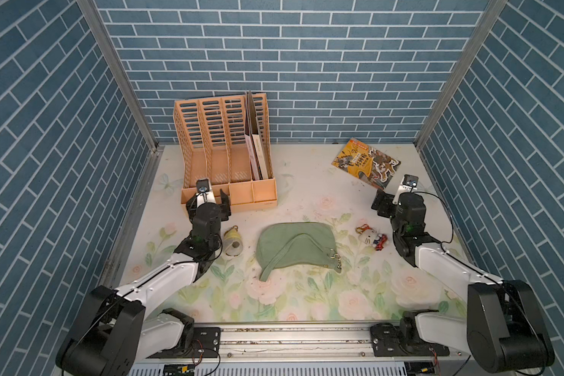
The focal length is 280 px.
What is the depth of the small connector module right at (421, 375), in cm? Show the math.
Physical size ≈ 6.8 cm
Edges: (407, 375), (435, 375)
Size in pixels = 435 - 407 = 28 px
Depth = focal length × physical size / size in pixels = 280 × 6.8 / 28 = 68.0 cm
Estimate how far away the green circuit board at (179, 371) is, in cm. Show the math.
Physical size ≈ 8.0 cm
Edges: (164, 371), (194, 371)
Size in pixels = 194 - 164 = 30 px
Depth = focal length × physical size / size in pixels = 280 × 8.0 / 30 = 74.7 cm
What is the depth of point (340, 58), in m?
0.96
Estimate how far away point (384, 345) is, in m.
0.74
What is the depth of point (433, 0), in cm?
83.0
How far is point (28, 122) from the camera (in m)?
0.63
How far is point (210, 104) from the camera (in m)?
1.02
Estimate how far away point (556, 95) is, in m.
0.66
